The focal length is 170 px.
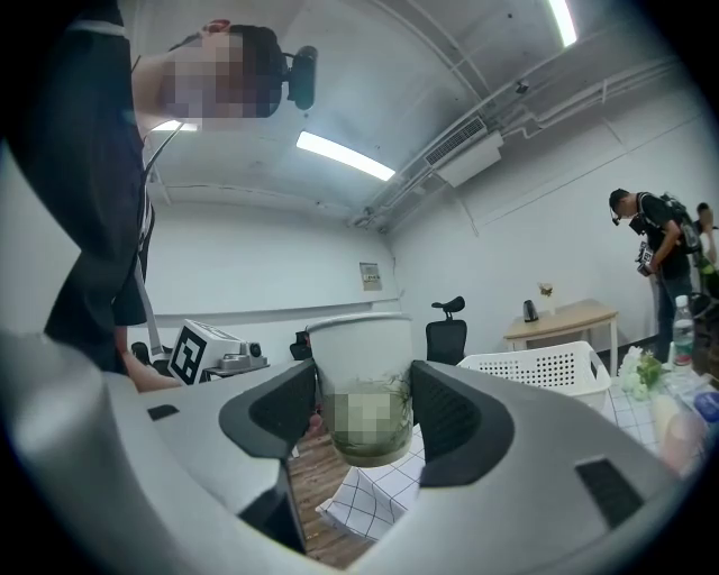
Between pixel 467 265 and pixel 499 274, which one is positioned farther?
pixel 467 265

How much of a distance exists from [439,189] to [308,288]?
2.76m

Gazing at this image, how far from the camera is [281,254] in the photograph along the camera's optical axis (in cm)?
249.8

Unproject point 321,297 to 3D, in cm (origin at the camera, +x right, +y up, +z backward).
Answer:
(-62.9, -21.3, -267.1)

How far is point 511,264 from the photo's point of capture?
1839 millimetres

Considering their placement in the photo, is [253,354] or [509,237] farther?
[509,237]

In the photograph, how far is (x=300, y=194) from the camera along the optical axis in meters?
2.59

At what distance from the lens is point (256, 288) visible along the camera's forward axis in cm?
218.8

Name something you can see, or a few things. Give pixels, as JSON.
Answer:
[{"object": "cup", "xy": [362, 381]}, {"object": "basket", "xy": [542, 364]}]

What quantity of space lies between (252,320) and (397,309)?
2.65 metres

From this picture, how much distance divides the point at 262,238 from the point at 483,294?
3.45 metres

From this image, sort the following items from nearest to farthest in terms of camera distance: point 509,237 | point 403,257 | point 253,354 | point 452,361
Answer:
point 253,354 → point 452,361 → point 509,237 → point 403,257

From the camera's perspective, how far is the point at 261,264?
90.42 inches

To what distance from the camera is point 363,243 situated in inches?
136.45

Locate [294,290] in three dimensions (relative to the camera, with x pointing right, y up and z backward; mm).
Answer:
(-1001, -100, -2470)

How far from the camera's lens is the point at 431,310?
2.93 metres

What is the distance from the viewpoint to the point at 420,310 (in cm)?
313.8

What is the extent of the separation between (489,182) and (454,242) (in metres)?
1.07
